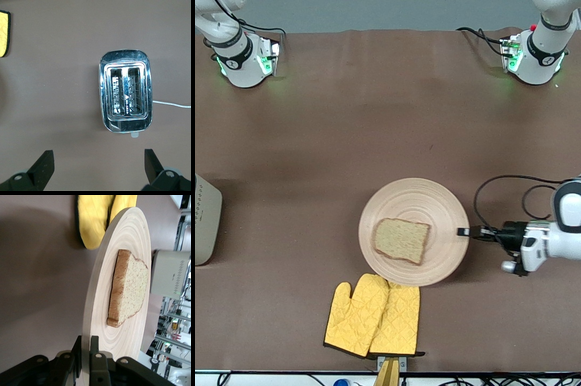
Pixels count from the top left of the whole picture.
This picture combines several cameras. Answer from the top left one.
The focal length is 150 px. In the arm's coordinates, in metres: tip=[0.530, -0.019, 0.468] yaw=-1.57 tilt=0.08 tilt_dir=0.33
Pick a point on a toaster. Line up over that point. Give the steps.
Toaster: at (125, 96)
Going straight down, the gripper lands at: (107, 112)
Offset right in the picture ≈ 0.053 m
Offset up in the picture ≈ 0.049 m
Picture right, in the arm's axes = (cos(yaw), sin(yaw)) = (cos(-1.57), sin(-1.57)) = (0.001, -1.000)
Picture up, in the arm's axes = (-sin(yaw), cos(yaw)) = (1.000, 0.001)
Move = offset right * picture right + offset up * picture up = 0.053 * (0.001, -1.000) + 0.049 * (1.000, 0.001) = (0.049, -0.053) m
Target = tip + move = (0.530, -0.019) + (0.049, -0.053) = (0.579, -0.072) m
Distance to move = sqrt(0.049^2 + (-0.053)^2) = 0.072 m
Lined up already (within 0.02 m)? 0.072 >= 0.02, so no
